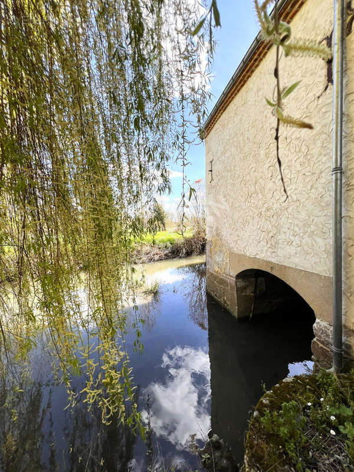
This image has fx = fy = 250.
Prompt: How far back from the lens is the stone arch seen at <294, 279>?
Response: I'd estimate 15 feet.

